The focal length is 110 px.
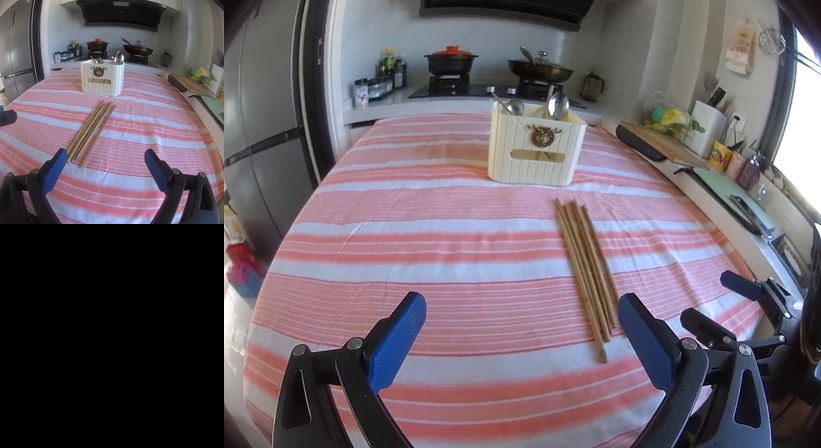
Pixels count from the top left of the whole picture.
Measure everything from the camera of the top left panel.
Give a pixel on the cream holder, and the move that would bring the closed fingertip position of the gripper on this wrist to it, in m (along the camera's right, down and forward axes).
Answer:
(102, 80), offset (-0.028, -0.163, 0.254)

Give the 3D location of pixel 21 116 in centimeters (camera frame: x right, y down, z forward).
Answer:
(-31.4, 1.1, 27.0)

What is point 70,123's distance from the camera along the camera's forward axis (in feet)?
0.87

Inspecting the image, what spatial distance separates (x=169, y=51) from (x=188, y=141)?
124.7 centimetres

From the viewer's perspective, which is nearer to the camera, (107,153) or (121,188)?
(121,188)

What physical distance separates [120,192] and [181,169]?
14.3 centimetres

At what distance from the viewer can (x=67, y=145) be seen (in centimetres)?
20.9

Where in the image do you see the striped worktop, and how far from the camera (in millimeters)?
(159,124), 290 millimeters

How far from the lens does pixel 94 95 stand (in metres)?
0.40

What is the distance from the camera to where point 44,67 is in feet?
2.51

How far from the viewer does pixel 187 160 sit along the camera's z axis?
0.612 feet

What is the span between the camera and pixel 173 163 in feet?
0.60

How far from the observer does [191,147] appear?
217 millimetres

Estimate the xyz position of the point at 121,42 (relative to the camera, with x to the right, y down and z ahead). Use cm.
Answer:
(13.4, -88.4, 113.3)

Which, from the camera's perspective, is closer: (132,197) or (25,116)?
(132,197)

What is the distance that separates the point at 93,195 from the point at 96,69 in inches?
14.34

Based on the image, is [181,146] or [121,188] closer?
[121,188]

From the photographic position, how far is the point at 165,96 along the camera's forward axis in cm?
45.2

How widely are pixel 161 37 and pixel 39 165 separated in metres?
1.58
